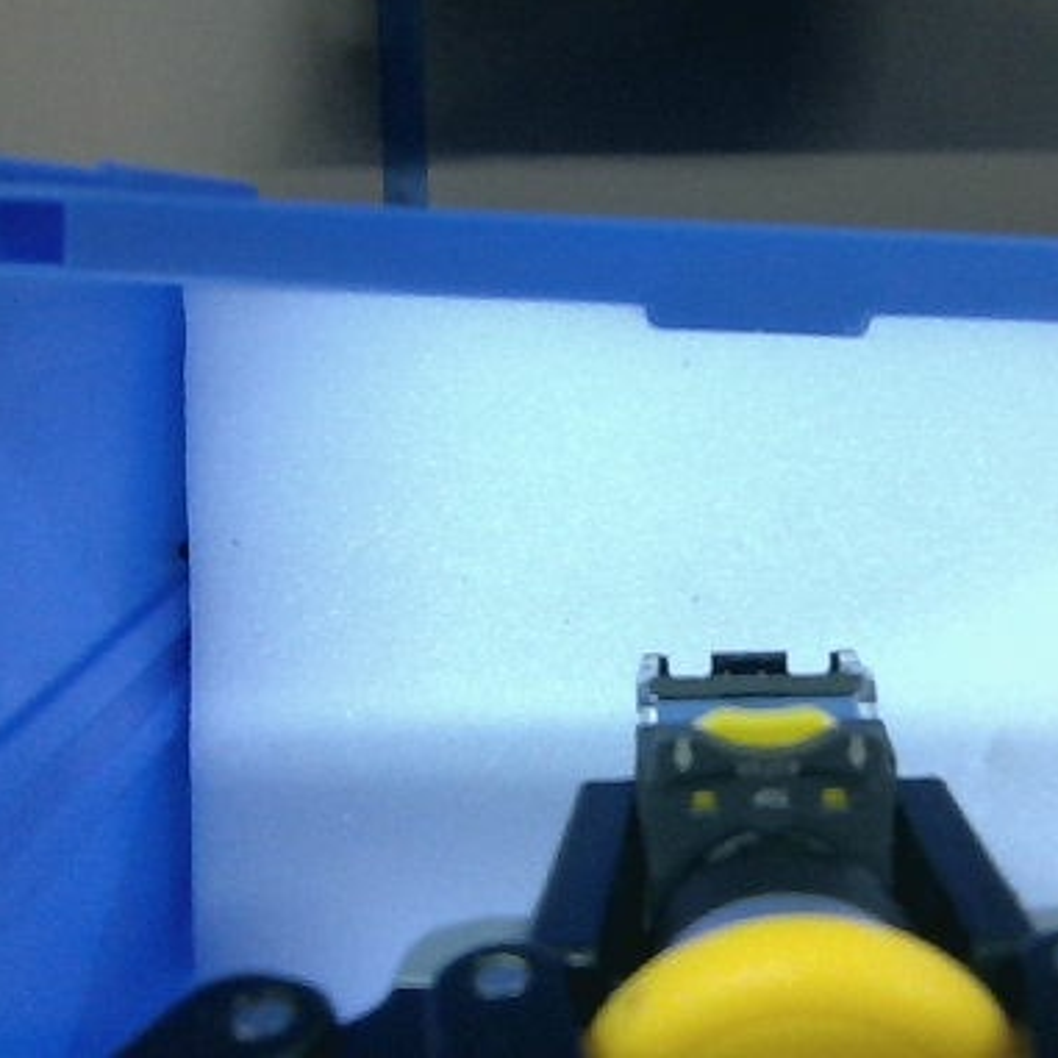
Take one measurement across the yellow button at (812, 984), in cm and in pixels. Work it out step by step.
Physical size ≈ 3.0 cm
Opposite edges: (628, 984), (981, 984)
Size in pixels = 981 - 628 = 353 px
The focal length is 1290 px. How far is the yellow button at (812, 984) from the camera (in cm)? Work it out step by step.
Depth = focal length * physical size / size in pixels = 1290 * 3.0 / 353 = 11.0 cm
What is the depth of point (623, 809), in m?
0.155
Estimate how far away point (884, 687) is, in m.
0.292
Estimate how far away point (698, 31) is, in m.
0.303
